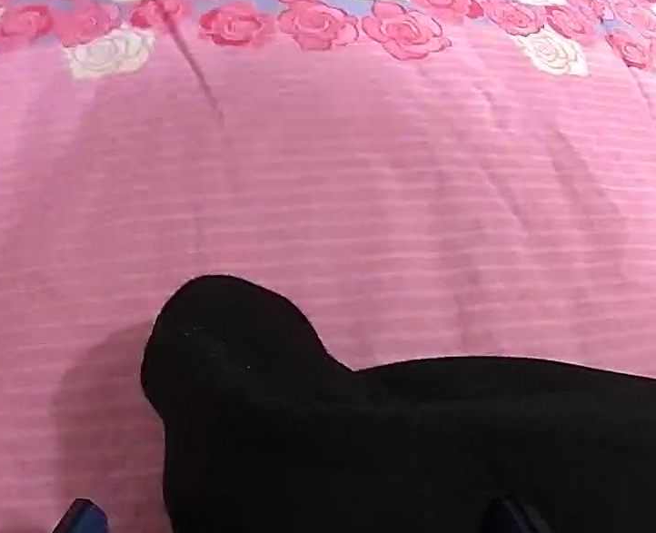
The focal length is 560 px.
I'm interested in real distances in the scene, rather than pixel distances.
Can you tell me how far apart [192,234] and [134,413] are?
6.7cm

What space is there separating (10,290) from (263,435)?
0.112 metres

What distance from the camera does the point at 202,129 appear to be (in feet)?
0.722

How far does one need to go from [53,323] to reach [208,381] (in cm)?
7.0

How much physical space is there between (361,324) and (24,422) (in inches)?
4.66

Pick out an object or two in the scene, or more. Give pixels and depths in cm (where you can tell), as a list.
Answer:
- pink flowered bedspread [294, 185]: 21.2 cm
- black pants [384, 520]

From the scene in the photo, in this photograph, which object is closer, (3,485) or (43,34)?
(3,485)

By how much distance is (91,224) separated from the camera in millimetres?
195

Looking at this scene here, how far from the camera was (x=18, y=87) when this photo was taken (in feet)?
0.739

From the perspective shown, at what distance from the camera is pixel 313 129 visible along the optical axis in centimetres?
22.5

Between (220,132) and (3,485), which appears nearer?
(3,485)

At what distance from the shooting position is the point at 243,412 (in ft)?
0.467

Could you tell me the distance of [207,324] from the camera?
0.534 ft

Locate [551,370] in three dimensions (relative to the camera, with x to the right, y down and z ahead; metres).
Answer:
(0.076, 0.033, 0.178)

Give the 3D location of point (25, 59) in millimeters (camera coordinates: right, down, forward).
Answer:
(-144, -108, 234)

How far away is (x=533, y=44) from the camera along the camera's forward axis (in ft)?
0.895

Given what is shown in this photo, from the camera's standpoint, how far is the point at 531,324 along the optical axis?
19.6cm

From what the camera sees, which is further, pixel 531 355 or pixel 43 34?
pixel 43 34
